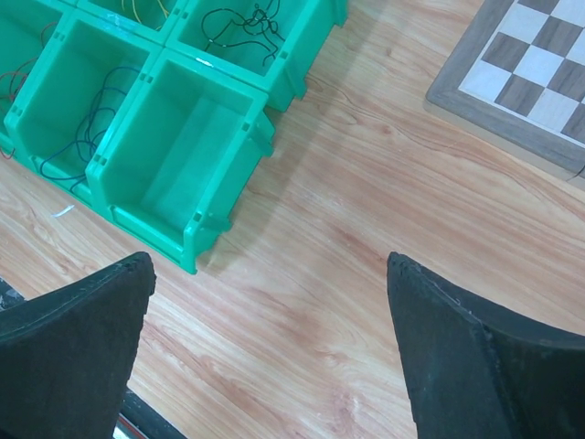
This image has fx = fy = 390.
Q: camera to the surface at x=442, y=240 distance pls
A: 36.8 cm
Q: camera to the surface at x=342, y=271 distance pls
A: 38.3 cm
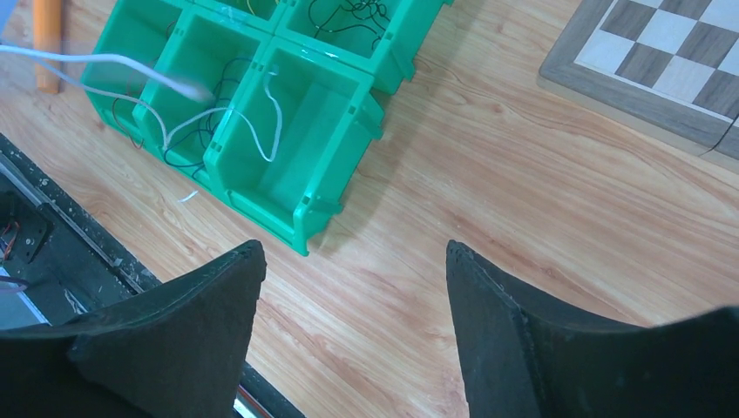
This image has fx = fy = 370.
Q: camera to the surface at x=72, y=152 distance pls
A: 56.3 cm
Q: camera to the surface at x=708, y=232 distance pls
A: 29.4 cm
